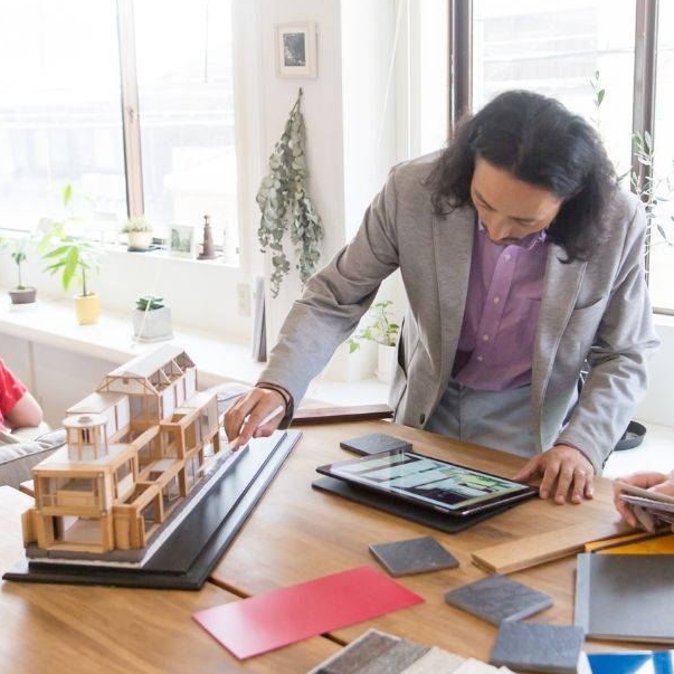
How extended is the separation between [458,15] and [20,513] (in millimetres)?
2676

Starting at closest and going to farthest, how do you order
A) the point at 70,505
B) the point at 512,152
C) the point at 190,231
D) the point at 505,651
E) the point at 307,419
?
1. the point at 505,651
2. the point at 70,505
3. the point at 512,152
4. the point at 307,419
5. the point at 190,231

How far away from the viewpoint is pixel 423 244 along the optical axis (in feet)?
6.73

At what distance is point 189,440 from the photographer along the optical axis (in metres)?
1.65

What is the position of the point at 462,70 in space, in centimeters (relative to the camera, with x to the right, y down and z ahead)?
(45, -96, 376)

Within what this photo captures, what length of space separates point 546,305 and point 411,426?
385 mm

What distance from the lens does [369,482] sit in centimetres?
170

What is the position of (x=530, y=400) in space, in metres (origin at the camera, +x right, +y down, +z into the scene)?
(0.39, 0.13, 2.10)

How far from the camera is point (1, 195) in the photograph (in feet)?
19.7

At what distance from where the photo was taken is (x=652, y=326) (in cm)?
205

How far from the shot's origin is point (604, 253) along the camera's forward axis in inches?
76.4

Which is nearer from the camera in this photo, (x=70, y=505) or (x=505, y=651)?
(x=505, y=651)

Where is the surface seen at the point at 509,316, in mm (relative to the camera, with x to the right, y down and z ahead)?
(341, -40, 2053)

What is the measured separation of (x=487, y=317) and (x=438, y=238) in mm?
187

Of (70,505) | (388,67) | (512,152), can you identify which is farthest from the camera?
(388,67)

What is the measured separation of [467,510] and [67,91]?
4338 mm

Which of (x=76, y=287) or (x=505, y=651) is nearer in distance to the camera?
(x=505, y=651)

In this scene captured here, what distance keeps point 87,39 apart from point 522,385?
3736mm

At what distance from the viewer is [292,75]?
3.72m

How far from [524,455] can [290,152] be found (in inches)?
76.5

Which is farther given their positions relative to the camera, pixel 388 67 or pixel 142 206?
pixel 142 206

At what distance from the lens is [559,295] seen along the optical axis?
194 centimetres

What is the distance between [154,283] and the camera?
15.9ft
